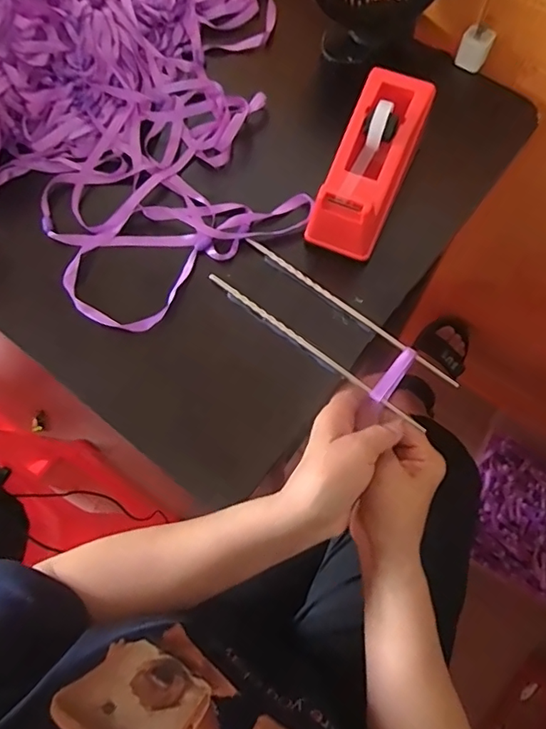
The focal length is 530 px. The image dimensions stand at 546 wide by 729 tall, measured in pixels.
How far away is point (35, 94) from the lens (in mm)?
508

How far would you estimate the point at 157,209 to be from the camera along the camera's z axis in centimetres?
49.5

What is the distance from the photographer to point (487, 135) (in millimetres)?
555

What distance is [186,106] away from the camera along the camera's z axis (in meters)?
0.531

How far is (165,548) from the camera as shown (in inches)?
15.69

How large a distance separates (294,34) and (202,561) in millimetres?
530

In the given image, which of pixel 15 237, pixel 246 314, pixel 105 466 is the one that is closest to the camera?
pixel 246 314

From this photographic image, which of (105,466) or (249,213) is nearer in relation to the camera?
(249,213)

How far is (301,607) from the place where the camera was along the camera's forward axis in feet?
1.774

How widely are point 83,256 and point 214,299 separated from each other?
13.0 centimetres

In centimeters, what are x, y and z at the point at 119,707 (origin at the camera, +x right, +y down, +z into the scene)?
(-8.5, 19.0, 29.2)

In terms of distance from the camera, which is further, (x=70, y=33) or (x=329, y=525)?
(x=70, y=33)

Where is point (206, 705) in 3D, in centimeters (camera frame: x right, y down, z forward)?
(-3.9, 20.2, 31.3)

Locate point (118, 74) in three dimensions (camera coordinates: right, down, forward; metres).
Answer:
(-0.155, -0.290, 0.529)

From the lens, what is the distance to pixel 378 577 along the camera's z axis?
0.404 metres

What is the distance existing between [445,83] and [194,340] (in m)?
0.391

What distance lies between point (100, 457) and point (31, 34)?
862mm

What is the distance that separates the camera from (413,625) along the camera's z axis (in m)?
0.383

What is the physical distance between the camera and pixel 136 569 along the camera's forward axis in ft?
1.288

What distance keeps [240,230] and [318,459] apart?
0.741 ft

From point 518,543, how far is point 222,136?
94.9cm

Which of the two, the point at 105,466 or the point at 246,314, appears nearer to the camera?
the point at 246,314

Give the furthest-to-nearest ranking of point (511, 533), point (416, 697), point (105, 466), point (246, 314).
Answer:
point (105, 466) → point (511, 533) → point (246, 314) → point (416, 697)
